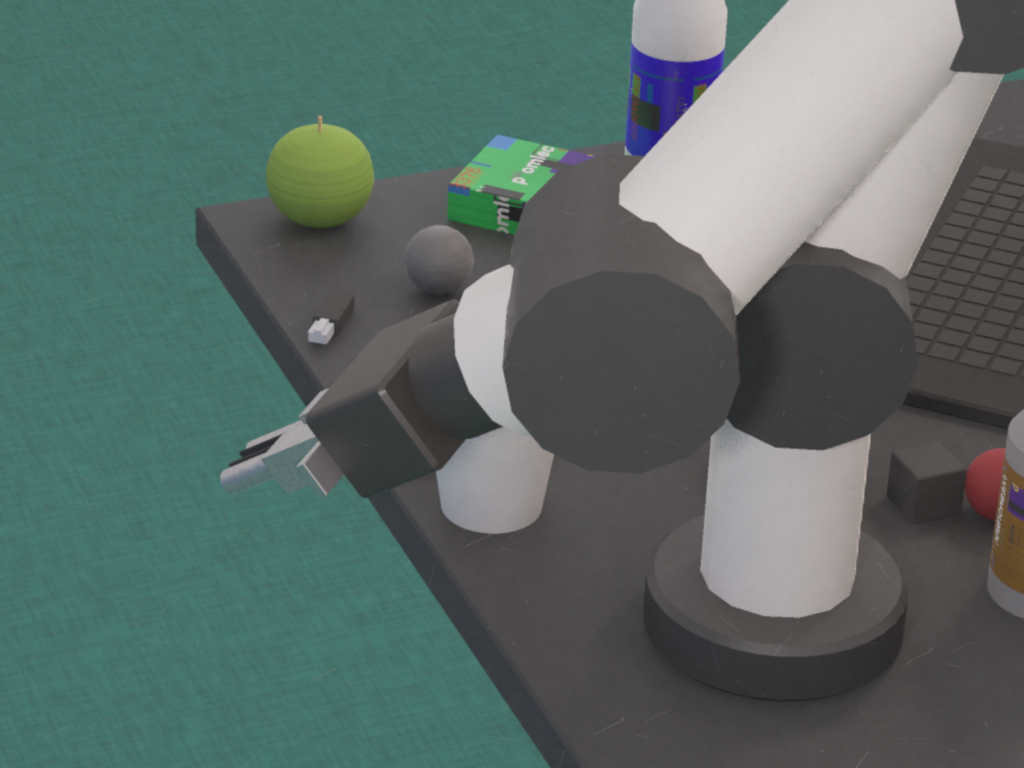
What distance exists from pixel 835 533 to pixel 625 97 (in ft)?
8.906

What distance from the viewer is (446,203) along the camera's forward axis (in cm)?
204.5

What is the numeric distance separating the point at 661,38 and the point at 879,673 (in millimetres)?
530

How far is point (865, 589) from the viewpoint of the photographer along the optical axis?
161.4cm

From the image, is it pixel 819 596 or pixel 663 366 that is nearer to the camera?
pixel 663 366

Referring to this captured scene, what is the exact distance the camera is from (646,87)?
199.3 cm

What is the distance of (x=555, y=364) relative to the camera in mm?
1369

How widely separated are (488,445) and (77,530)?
1.682 m

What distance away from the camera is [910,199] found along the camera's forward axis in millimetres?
1469

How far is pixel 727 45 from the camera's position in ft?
14.451

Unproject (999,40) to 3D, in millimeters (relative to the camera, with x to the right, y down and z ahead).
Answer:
(220, -155, 1404)

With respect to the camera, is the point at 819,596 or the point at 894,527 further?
the point at 894,527

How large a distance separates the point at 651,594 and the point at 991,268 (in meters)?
0.462

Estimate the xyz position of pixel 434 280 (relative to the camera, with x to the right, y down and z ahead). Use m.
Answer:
(-0.048, -0.064, 1.917)

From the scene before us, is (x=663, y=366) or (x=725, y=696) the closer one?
(x=663, y=366)

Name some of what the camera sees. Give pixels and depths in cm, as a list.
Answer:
- box (504, 182): 201.5 cm
- ball (439, 260): 191.2 cm

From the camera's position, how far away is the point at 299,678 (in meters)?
3.075

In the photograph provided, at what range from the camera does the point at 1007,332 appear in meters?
1.899
